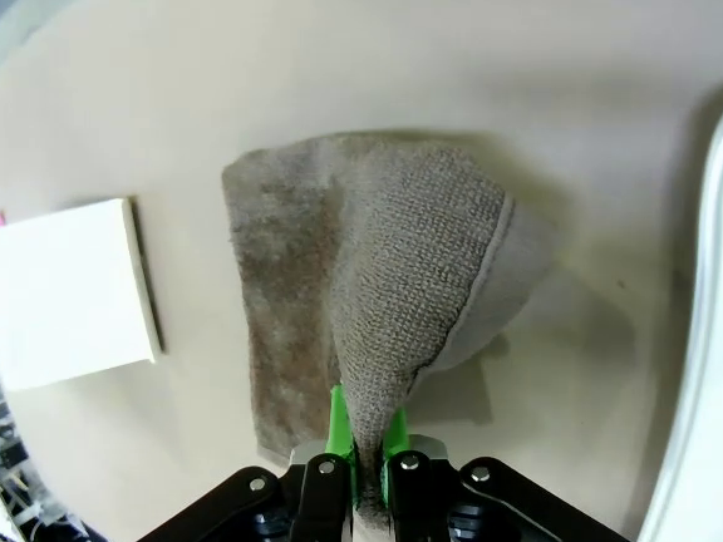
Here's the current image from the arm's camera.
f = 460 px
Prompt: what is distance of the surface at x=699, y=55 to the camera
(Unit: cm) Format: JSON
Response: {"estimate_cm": 11.1}

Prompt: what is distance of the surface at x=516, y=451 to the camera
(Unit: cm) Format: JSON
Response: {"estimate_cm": 18.9}

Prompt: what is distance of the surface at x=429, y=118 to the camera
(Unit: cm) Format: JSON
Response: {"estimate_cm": 16.8}

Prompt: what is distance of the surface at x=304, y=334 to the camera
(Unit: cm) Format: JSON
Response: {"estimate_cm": 20.1}

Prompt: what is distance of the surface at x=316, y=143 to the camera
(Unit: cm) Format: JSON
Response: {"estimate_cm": 17.7}

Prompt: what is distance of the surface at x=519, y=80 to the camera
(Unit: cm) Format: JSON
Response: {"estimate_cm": 14.7}

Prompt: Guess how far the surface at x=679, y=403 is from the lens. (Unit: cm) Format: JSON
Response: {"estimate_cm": 14.5}

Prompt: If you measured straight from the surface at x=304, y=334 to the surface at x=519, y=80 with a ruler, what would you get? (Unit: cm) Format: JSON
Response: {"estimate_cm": 13.7}

